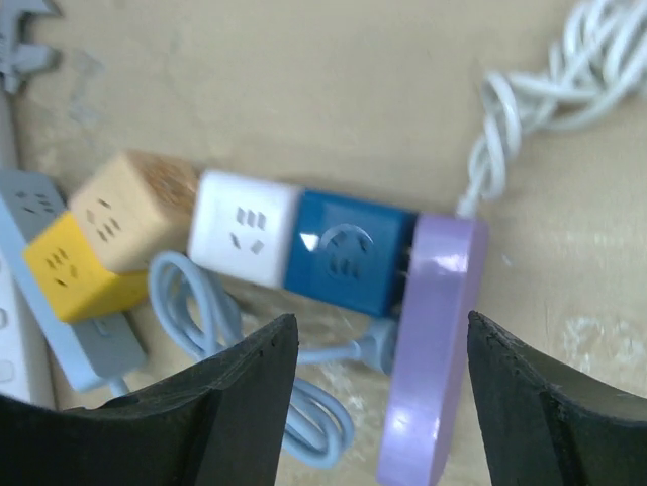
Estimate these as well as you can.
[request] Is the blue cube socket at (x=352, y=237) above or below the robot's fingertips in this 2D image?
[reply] Above.
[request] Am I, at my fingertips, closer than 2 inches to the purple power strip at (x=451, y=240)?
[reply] No.
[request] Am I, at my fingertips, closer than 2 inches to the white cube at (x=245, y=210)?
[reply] No.
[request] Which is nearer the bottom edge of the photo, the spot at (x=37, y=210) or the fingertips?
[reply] The fingertips.
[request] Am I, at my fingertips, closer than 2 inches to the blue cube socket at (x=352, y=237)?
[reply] No.
